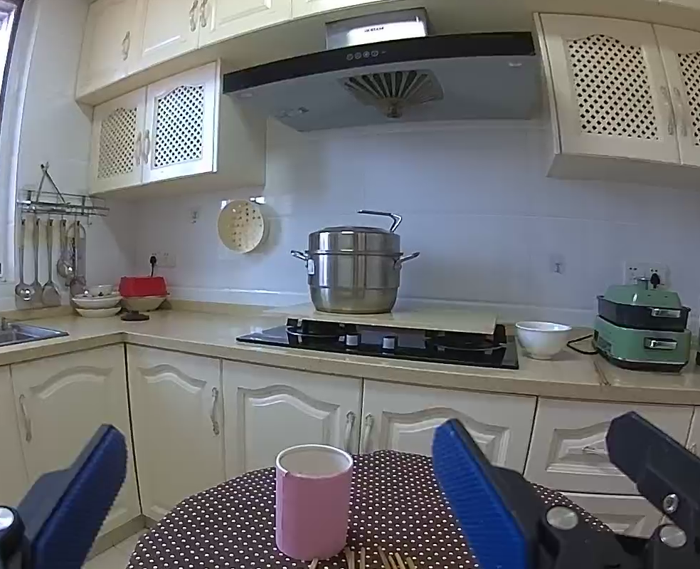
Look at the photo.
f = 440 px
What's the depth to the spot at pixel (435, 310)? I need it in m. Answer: 1.384 m
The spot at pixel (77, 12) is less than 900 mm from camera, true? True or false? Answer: False
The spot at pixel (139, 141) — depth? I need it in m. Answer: 1.579 m
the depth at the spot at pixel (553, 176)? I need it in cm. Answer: 131.2 cm
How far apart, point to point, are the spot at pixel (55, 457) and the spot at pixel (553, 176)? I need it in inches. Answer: 70.0 in
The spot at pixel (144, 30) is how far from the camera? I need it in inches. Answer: 55.4 in
